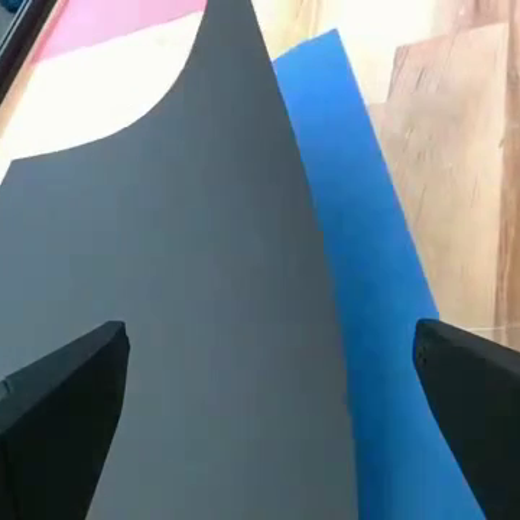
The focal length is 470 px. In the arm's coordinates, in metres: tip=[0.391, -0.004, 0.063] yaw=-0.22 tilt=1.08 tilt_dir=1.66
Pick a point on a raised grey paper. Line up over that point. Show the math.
Raised grey paper: pixel (188, 275)
Where the gripper would land: (354, 415)
Offset right in the picture ≈ -0.063 m
Offset up in the picture ≈ 0.071 m
Picture right, in the arm's axes = (cos(yaw), sin(yaw)) = (cos(-0.22), sin(-0.22)) = (0.976, -0.218)
Picture up, in the arm's axes = (-sin(yaw), cos(yaw)) = (0.218, 0.976)
Move = offset right * picture right + offset up * picture up = -0.063 * (0.976, -0.218) + 0.071 * (0.218, 0.976) = (-0.046, 0.083) m
New position = tip + move = (0.391, -0.004) + (-0.046, 0.083) = (0.345, 0.079) m
Distance to move = sqrt((-0.046)^2 + 0.083^2) = 0.095 m
Already lined up (within 0.02 m)? 0.095 >= 0.02, so no
